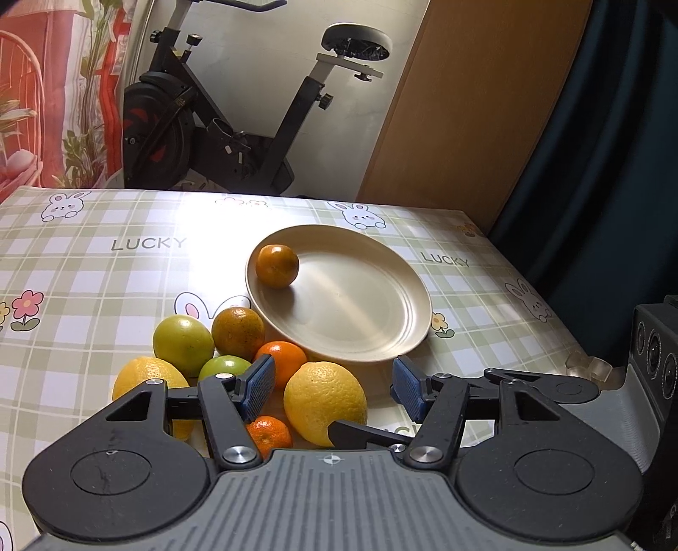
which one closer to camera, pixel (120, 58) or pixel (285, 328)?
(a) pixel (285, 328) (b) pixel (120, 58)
(a) pixel (285, 328)
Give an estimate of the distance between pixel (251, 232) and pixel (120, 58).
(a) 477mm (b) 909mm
(b) 909mm
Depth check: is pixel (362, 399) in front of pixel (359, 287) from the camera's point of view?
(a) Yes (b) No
(a) Yes
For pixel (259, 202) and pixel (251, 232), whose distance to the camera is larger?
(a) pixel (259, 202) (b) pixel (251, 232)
(a) pixel (259, 202)
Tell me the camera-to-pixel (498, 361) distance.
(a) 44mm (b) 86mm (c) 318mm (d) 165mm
(c) 318mm
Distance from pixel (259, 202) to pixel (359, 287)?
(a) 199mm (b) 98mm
(a) 199mm
